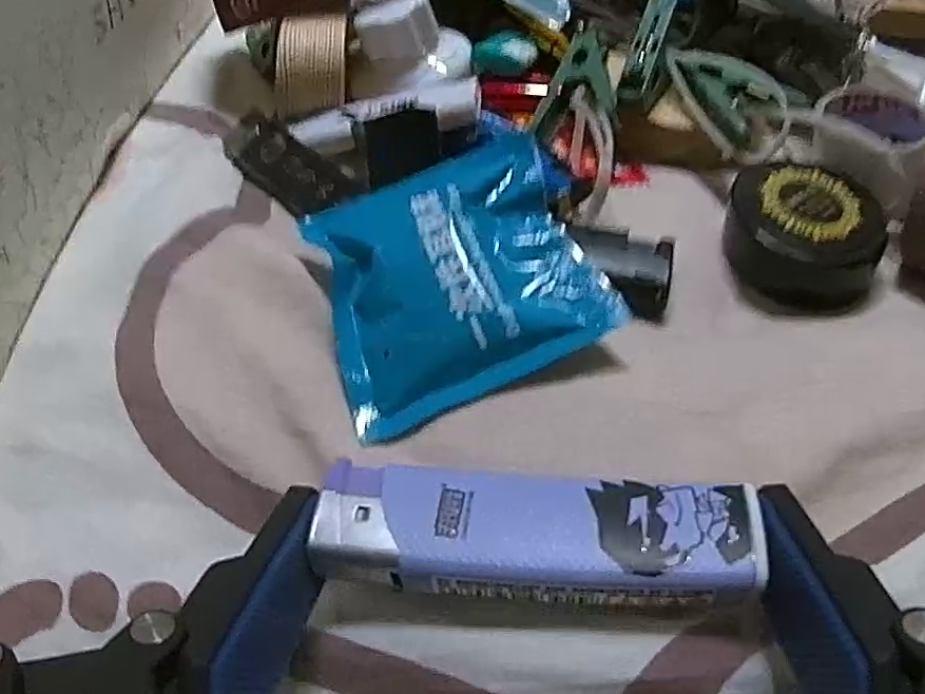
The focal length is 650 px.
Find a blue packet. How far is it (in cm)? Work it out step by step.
Pixel: (459, 282)
Edges: (335, 335), (561, 227)
Size in pixels = √((561 − 335)² + (335 − 227)²) = 250 px
Actual size ≈ 6.1 cm
Depth = focal length × actual size ÷ size in pixels = 650 × 6.1 ÷ 250 = 15.9 cm
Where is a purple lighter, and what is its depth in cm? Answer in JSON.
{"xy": [535, 538], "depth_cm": 10.0}
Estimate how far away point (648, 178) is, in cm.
20.2
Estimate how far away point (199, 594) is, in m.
0.078
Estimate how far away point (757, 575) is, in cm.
9.6
